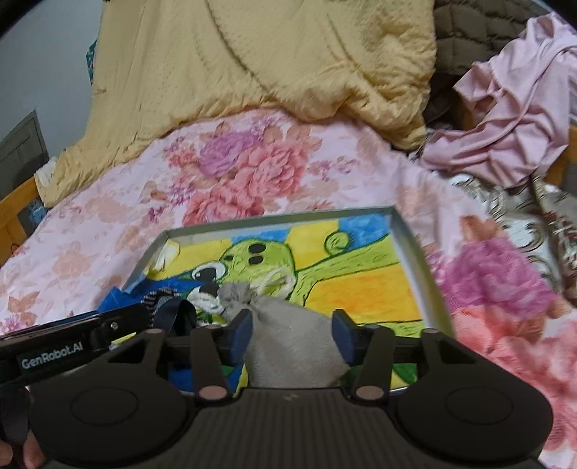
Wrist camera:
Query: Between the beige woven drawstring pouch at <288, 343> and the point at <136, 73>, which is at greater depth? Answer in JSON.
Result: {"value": "point at <136, 73>"}
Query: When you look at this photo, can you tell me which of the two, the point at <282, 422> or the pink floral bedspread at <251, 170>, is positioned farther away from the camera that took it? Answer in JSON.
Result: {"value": "pink floral bedspread at <251, 170>"}
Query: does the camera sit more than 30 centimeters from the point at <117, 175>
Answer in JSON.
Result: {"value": true}
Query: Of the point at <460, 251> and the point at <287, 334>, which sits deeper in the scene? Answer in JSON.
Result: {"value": "point at <460, 251>"}
